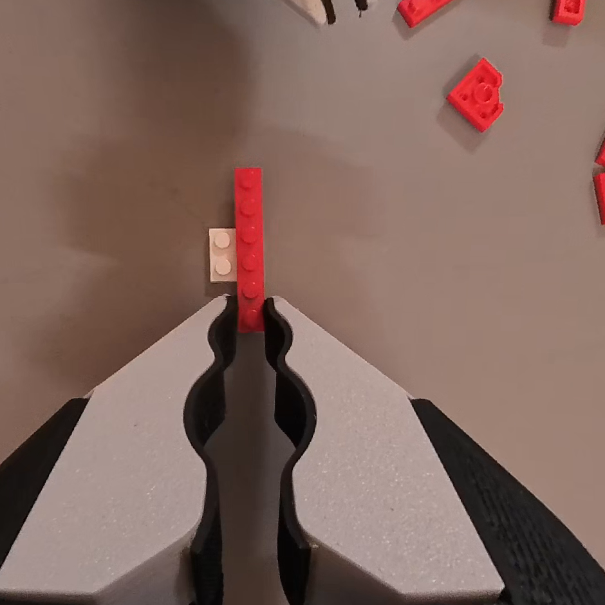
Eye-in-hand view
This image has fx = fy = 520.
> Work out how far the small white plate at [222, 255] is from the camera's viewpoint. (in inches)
6
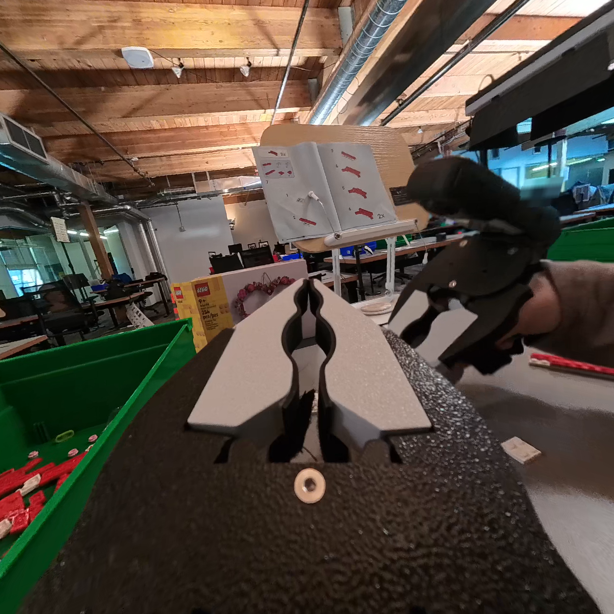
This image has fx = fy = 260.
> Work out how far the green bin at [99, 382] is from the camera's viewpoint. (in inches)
12
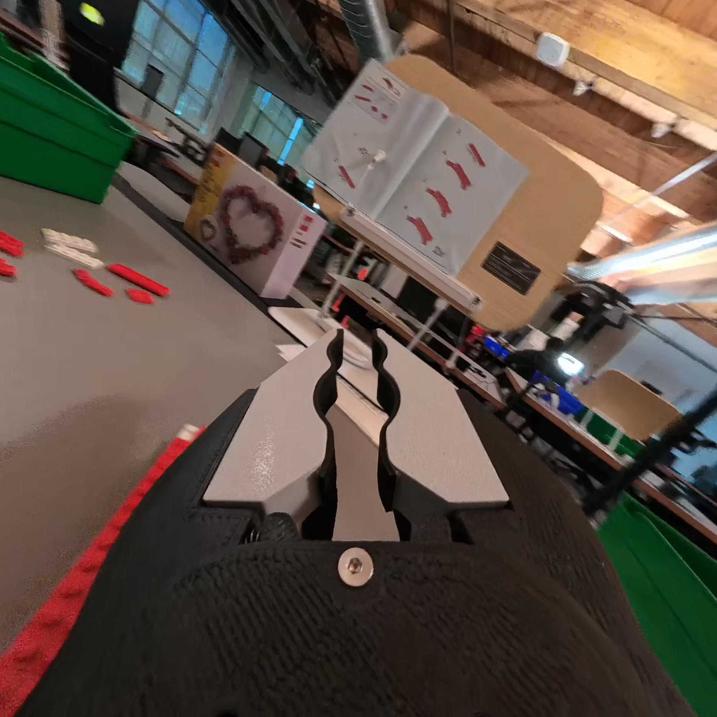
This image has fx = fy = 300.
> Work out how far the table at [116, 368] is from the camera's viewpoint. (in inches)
8
